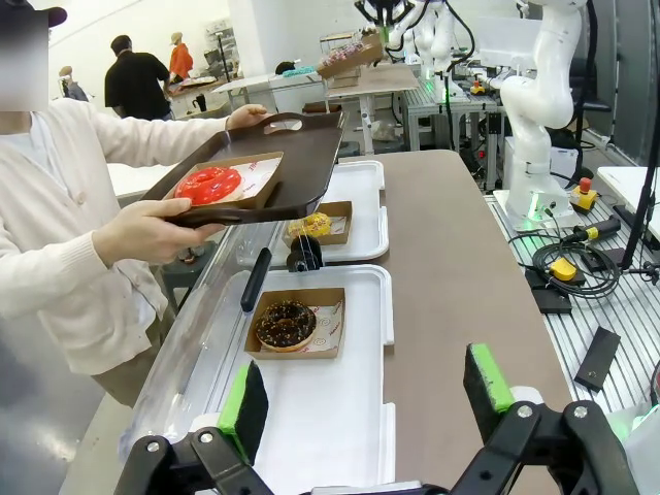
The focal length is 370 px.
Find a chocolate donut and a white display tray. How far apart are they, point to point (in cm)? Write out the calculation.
Chocolate donut: pixel (285, 323), depth: about 56.0 cm
White display tray: pixel (320, 413), depth: about 45.2 cm
Difference across the image: about 11.4 cm
Depth difference = 56.0 - 45.2 = 10.8 cm
Straight-line distance = sqrt(difference across the image^2 + depth difference^2) = sqrt(11.4^2 + 10.8^2) = 15.7 cm
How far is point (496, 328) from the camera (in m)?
0.523
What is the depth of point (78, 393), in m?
1.552
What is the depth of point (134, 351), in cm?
65.6
